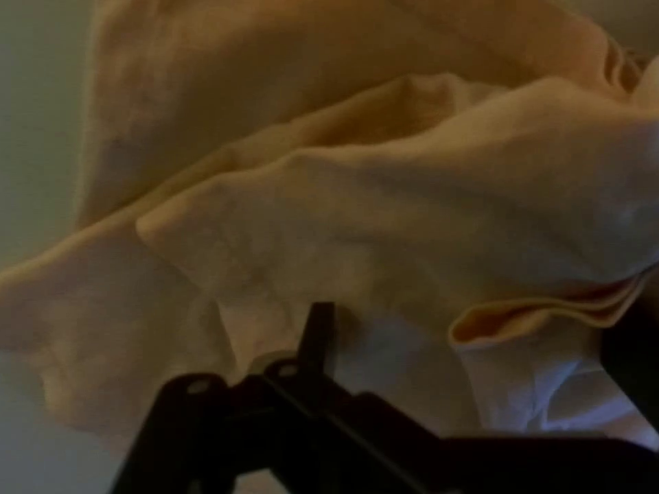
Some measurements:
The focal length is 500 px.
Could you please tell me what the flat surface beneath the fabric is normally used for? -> Supporting things placed on it
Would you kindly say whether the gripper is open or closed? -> It appears open
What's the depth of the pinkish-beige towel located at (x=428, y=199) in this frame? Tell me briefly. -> Roughly 0.123m from the viewpoint.
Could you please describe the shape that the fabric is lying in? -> The fabric lies in an irregular, crumpled shape with several folds.
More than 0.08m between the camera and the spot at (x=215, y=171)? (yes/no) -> Yes
